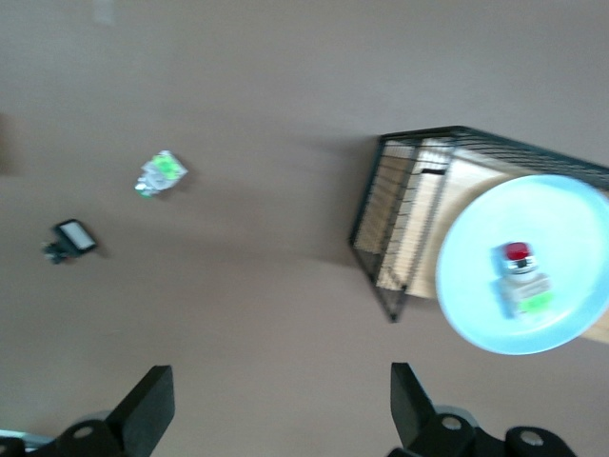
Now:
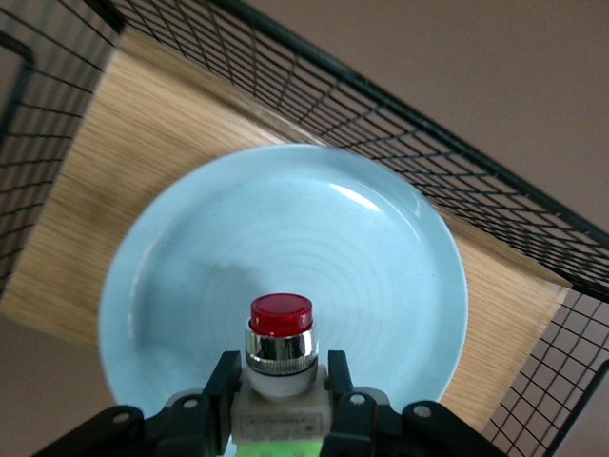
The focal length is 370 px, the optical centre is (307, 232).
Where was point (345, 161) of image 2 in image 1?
[546, 178]
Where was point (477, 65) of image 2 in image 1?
[584, 69]
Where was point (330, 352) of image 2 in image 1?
on the gripper
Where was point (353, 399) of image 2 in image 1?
on the gripper
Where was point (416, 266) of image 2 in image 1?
[588, 224]
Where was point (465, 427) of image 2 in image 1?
on the gripper
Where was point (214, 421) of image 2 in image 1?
on the gripper
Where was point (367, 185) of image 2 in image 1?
[557, 187]
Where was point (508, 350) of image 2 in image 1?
out of view
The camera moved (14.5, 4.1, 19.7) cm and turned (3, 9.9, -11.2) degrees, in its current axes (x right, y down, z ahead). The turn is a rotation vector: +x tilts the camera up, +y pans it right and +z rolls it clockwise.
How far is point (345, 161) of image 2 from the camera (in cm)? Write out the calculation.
In image 1: (546, 178)
Lens distortion: small
With the camera's turn undone = (546, 178) rotated by (-3, -9.9, 11.2) degrees = (467, 239)
Disparity in x = 467 - 345 = 122 px
Pixels from centre = 467 - 307 = 160 px
Depth = (focal length * move right - pixels from centre * move ahead) / disparity = (370 * 14.5 - 160 * 19.7) / 122 = (5365 - 3152) / 122 = 2213 / 122 = 18.1 cm
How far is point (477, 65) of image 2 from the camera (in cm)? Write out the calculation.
In image 1: (584, 69)
Lens distortion: small
With the camera's turn undone = (584, 69) rotated by (-3, -9.9, 11.2) degrees = (512, 151)
Disparity in y = 151 - 65 = 86 px
Pixels from centre = 151 - 232 = -81 px
Depth = (focal length * move down - pixels from centre * move ahead) / disparity = (370 * 4.1 - (-81) * 19.7) / 86 = (1517 - (-1595.7)) / 86 = 3112.7 / 86 = 36.2 cm
